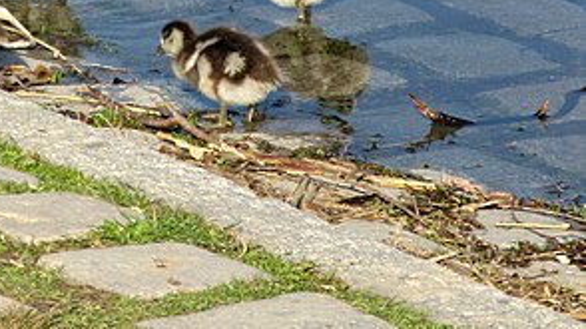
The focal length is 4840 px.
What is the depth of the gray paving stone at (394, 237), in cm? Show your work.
Edges: (345, 220), (448, 255)
Real size ≈ 28.2 cm
Apparent size = sqrt((448 - 345)^2 + (255 - 220)^2) = 109 px
Distance = focal length * real size / apparent size = 4840 * 28.2 / 109 = 1252.2 cm
